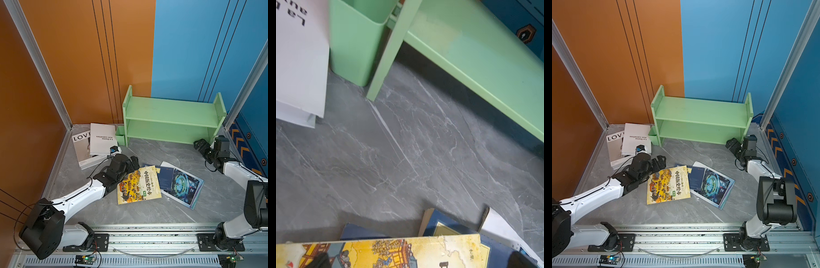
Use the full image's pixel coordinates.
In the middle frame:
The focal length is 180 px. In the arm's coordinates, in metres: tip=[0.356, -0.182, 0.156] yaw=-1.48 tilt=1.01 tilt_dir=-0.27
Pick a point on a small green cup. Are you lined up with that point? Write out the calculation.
Small green cup: at (357, 40)
Spot straight below the gripper: (360, 260)
Error right in the picture ≈ -0.045 m
Error up in the picture ≈ 0.215 m
Picture right, in the arm's axes = (cos(yaw), sin(yaw)) = (cos(-1.48), sin(-1.48)) = (0.091, -0.996)
Picture up, in the arm's axes = (-sin(yaw), cos(yaw)) = (0.996, 0.091)
Move = error right × picture right + error up × picture up = -0.045 × (0.091, -0.996) + 0.215 × (0.996, 0.091) = (0.210, 0.064) m
Target = tip + move = (0.356, -0.182) + (0.210, 0.064) = (0.566, -0.118) m
Distance to move = √(0.210² + 0.064²) = 0.220 m
Lined up (within 0.02 m)? 0.220 ≥ 0.02, so no
